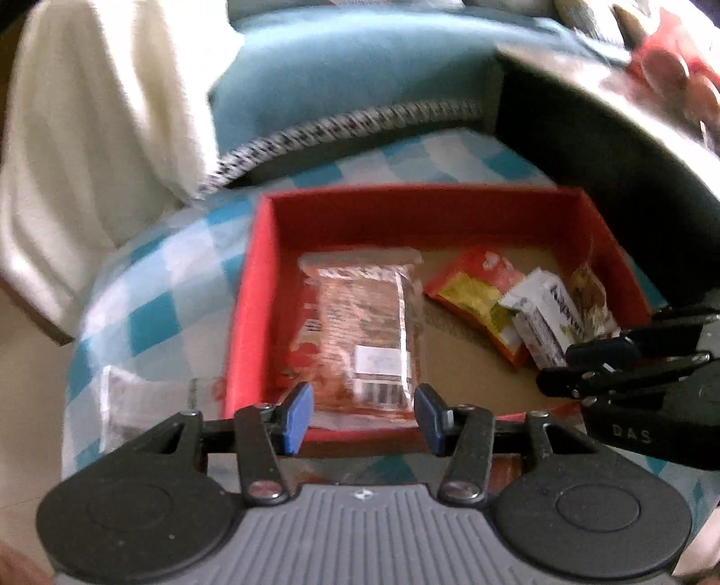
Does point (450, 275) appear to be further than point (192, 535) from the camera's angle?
Yes

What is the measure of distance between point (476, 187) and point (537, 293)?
0.100 metres

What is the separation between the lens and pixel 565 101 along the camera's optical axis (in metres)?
0.276

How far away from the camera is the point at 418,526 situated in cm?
5.0

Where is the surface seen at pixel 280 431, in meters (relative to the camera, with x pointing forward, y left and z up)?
(0.096, 0.025, -0.036)

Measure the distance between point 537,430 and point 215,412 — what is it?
0.683ft

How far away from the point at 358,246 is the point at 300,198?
2.68 inches

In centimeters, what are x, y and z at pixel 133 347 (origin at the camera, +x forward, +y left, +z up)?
(26.5, 21.5, -3.4)

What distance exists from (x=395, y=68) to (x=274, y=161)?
0.182m

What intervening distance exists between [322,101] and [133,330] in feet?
1.007

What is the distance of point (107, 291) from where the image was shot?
0.301m

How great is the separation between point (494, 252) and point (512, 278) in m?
0.037

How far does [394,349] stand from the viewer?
21.2 centimetres

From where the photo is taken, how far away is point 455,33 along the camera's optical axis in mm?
327

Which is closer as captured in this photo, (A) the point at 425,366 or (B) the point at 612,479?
(B) the point at 612,479

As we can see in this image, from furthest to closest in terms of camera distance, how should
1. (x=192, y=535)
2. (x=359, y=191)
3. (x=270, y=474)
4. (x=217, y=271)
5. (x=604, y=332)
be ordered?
(x=217, y=271)
(x=359, y=191)
(x=604, y=332)
(x=270, y=474)
(x=192, y=535)

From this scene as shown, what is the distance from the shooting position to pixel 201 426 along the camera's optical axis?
0.085m

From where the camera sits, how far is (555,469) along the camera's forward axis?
0.198ft

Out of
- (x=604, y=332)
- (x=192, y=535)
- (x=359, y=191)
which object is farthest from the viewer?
(x=359, y=191)

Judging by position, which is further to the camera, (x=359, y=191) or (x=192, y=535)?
(x=359, y=191)

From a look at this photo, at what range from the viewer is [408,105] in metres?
0.355

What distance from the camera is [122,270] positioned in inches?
12.57

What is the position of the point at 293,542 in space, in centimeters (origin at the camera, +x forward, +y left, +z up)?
(4.6, 1.2, -3.9)
